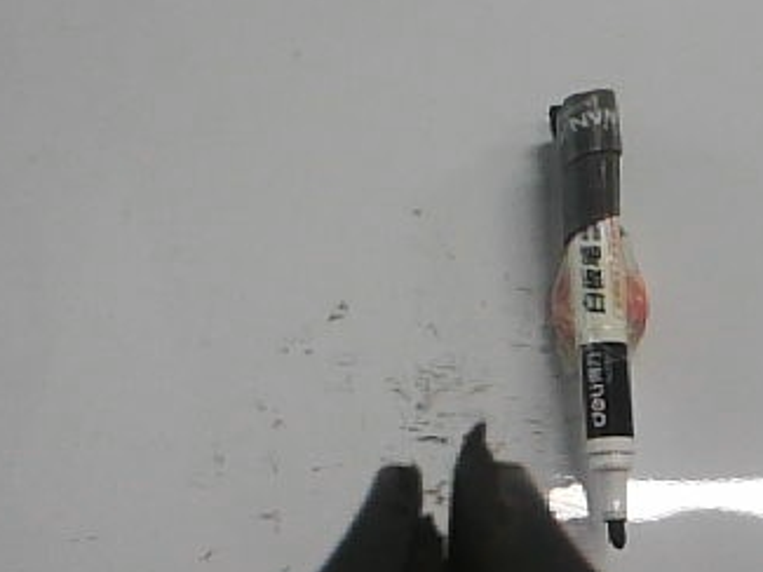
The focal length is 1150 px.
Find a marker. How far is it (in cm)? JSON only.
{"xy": [595, 322], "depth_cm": 33.7}
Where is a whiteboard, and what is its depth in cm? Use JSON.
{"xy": [59, 127], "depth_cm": 38.0}
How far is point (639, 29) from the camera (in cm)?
38.5
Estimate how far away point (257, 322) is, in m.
0.36
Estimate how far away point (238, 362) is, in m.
0.36
